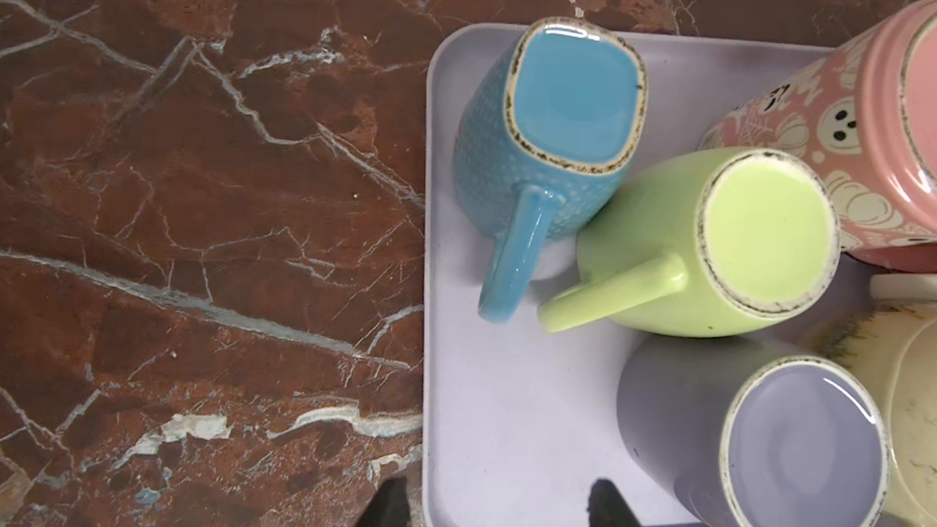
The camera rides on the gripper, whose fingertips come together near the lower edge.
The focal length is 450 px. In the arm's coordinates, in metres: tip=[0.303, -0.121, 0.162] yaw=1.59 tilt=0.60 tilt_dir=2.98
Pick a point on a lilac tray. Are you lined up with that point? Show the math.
Lilac tray: pixel (523, 443)
Spot straight below the gripper: (464, 387)
Error right in the image ≈ 0.032 m
Error up in the image ≈ -0.029 m
Image right, in the arm's axes = (cos(yaw), sin(yaw)) = (cos(1.59), sin(1.59)) = (-0.019, 1.000)
Image up, in the arm's axes = (-sin(yaw), cos(yaw)) = (-1.000, -0.019)
Move = error right · image right + error up · image up = 0.032 · (-0.019, 1.000) + (-0.029) · (-1.000, -0.019) = (0.028, 0.033) m
New position = tip + move = (0.303, -0.121) + (0.028, 0.033) = (0.331, -0.088) m
Distance to move = √(0.028² + 0.033²) = 0.043 m
Lined up (within 0.02 m)? 0.043 ≥ 0.02, so no
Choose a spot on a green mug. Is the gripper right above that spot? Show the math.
Green mug: pixel (710, 245)
Spot straight below the gripper: (464, 387)
Error right in the image ≈ 0.081 m
Error up in the image ≈ 0.060 m
Image right, in the arm's axes = (cos(yaw), sin(yaw)) = (cos(1.59), sin(1.59)) = (-0.019, 1.000)
Image up, in the arm's axes = (-sin(yaw), cos(yaw)) = (-1.000, -0.019)
Move = error right · image right + error up · image up = 0.081 · (-0.019, 1.000) + 0.060 · (-1.000, -0.019) = (-0.062, 0.080) m
New position = tip + move = (0.303, -0.121) + (-0.062, 0.080) = (0.241, -0.041) m
Distance to move = √((-0.062)² + 0.080²) = 0.101 m
Lined up (within 0.02 m)? 0.101 ≥ 0.02, so no
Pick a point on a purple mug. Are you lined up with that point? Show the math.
Purple mug: pixel (751, 426)
Spot straight below the gripper: (464, 387)
Error right in the image ≈ 0.106 m
Error up in the image ≈ -0.003 m
Image right, in the arm's axes = (cos(yaw), sin(yaw)) = (cos(1.59), sin(1.59)) = (-0.019, 1.000)
Image up, in the arm's axes = (-sin(yaw), cos(yaw)) = (-1.000, -0.019)
Move = error right · image right + error up · image up = 0.106 · (-0.019, 1.000) + (-0.003) · (-1.000, -0.019) = (0.001, 0.106) m
New position = tip + move = (0.303, -0.121) + (0.001, 0.106) = (0.304, -0.015) m
Distance to move = √(0.001² + 0.106²) = 0.106 m
Lined up (within 0.02 m)? 0.106 ≥ 0.02, so no
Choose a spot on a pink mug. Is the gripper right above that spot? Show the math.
Pink mug: pixel (925, 119)
Spot straight below the gripper: (464, 387)
Error right in the image ≈ 0.158 m
Error up in the image ≈ 0.102 m
Image right, in the arm's axes = (cos(yaw), sin(yaw)) = (cos(1.59), sin(1.59)) = (-0.019, 1.000)
Image up, in the arm's axes = (-sin(yaw), cos(yaw)) = (-1.000, -0.019)
Move = error right · image right + error up · image up = 0.158 · (-0.019, 1.000) + 0.102 · (-1.000, -0.019) = (-0.105, 0.156) m
New position = tip + move = (0.303, -0.121) + (-0.105, 0.156) = (0.198, 0.035) m
Distance to move = √((-0.105)² + 0.156²) = 0.188 m
Lined up (within 0.02 m)? 0.188 ≥ 0.02, so no
